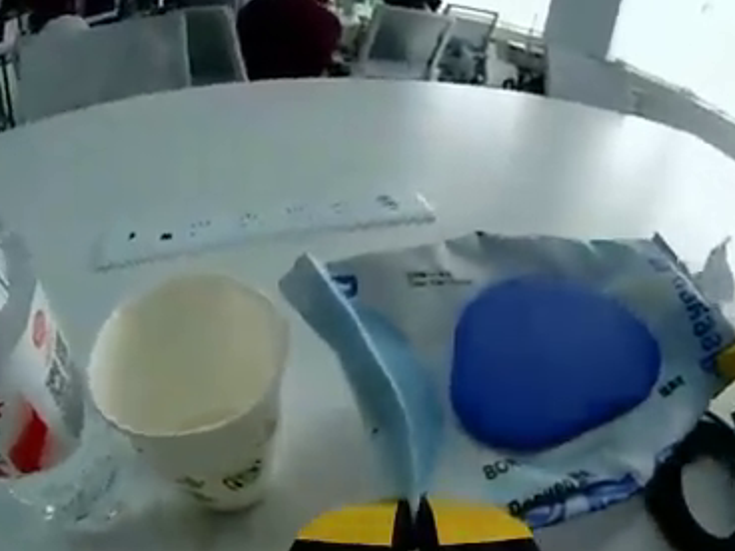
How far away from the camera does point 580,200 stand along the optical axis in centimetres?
42.1

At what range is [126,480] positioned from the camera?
0.582 feet

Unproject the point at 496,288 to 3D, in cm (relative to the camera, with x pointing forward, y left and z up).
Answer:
(15.7, -4.9, -0.5)

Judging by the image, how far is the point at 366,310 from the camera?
0.485 feet

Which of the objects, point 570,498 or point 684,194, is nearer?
point 570,498

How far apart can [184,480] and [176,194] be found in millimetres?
325

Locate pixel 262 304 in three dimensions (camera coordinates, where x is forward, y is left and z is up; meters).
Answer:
(0.155, 0.039, -0.010)

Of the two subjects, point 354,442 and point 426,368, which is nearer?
point 426,368

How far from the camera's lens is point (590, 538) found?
0.507 ft

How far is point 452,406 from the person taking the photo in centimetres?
13.5

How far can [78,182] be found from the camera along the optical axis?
1.441 ft

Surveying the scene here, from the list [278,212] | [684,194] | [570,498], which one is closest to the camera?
[570,498]

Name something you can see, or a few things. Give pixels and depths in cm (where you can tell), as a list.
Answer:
- white power strip [264,218]: 36.3 cm
- blue-and-white wipes pack [544,372]: 13.9 cm
- paper cup [190,386]
- coiled black cable [708,488]

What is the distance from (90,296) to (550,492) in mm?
329

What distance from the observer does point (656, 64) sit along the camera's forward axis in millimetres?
2050

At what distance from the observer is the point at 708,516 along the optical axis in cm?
14.9

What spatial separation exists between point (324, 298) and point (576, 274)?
104 mm

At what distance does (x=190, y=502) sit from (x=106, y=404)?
80mm
